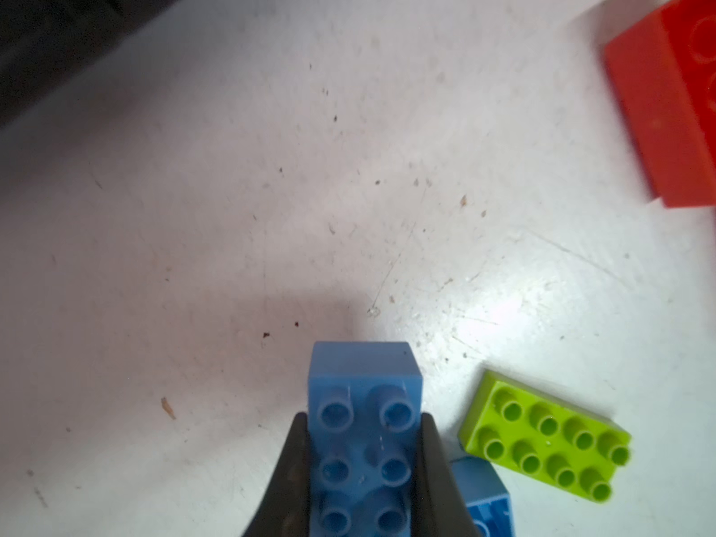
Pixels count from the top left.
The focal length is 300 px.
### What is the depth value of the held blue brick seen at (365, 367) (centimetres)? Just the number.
8.4

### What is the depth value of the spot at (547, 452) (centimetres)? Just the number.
12.6

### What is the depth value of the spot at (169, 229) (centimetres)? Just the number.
11.8

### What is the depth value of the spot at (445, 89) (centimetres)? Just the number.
11.5

